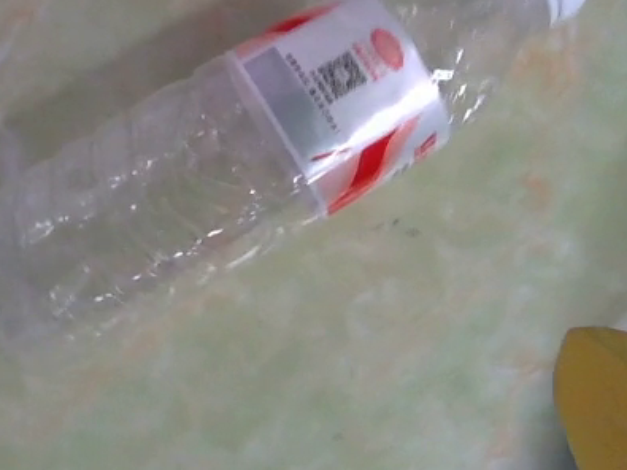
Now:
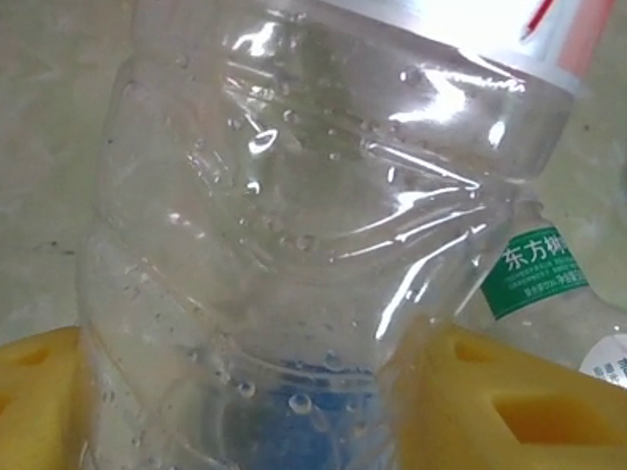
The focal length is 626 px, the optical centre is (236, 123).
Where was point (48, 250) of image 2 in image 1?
[390, 220]
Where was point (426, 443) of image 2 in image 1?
on the gripper
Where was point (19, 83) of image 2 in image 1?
hidden
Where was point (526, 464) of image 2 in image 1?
on the gripper
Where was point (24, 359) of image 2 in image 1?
on the gripper
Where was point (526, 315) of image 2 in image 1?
out of view
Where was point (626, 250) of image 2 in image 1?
out of view
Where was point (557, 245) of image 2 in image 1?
out of view
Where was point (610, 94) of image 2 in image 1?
out of view
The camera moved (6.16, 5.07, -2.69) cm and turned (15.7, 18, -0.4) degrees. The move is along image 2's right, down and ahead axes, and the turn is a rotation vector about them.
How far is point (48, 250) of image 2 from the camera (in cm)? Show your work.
Match in image 1: (390, 220)
Lens distortion: small
Corrected for the turn = (390, 220) rotated by (-15.7, -18, 0.4) degrees = (192, 405)
Shift in y = 405 - 250 = 155 px
Pixels from centre = 405 - 123 = 282 px
Depth = (focal length × move down - pixels from centre × move ahead) / shift = (626 × 5.07 - 282 × (-2.69)) / 155 = (3173.82 - (-758.58)) / 155 = 3932.4 / 155 = 25.4 cm
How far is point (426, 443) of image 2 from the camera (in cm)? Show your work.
Match in image 1: it moves with the camera, so can't triangulate
Depth by eye ≈ 7.7 cm
